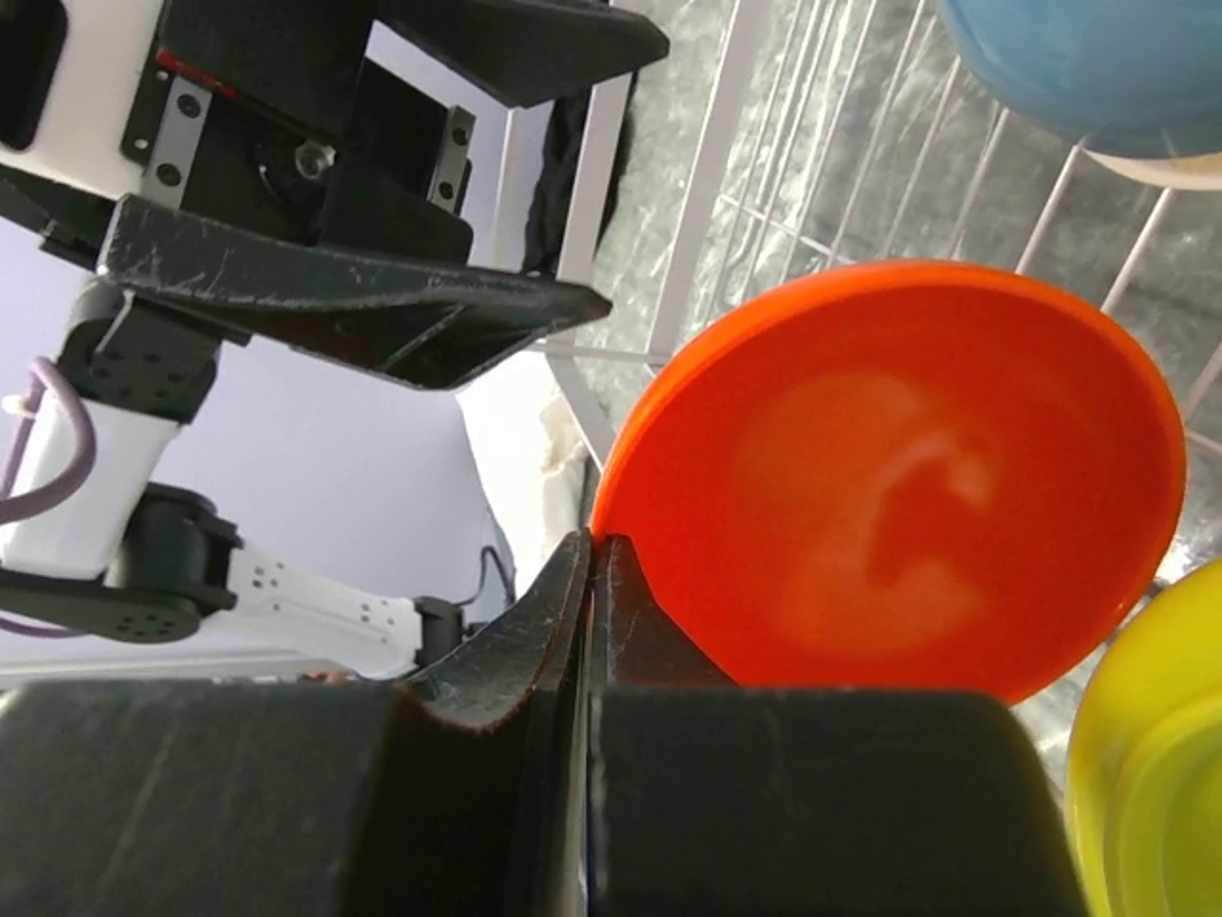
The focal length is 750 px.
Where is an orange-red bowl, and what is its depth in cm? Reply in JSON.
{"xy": [905, 476], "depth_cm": 16.5}
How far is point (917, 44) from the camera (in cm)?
29.0
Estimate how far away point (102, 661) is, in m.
0.791
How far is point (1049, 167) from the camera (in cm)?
23.2
